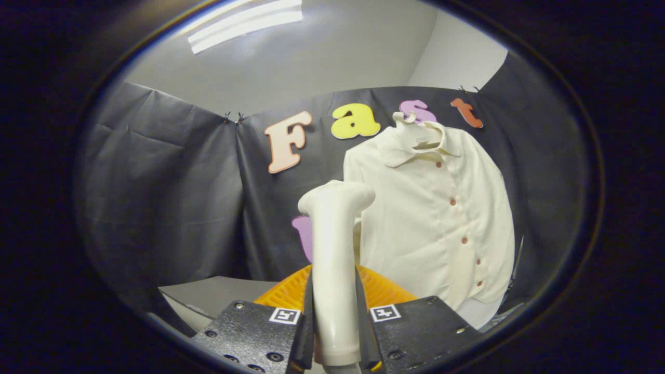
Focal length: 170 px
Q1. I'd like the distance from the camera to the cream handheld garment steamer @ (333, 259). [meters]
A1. Roughly 0.117 meters from the viewpoint.

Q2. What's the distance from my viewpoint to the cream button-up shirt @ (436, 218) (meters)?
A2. It's about 0.300 meters away.

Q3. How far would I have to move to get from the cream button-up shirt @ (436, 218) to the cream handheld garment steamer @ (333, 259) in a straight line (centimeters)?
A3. 27.5 centimeters or so.

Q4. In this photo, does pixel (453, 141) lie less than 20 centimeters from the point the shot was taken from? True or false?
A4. False

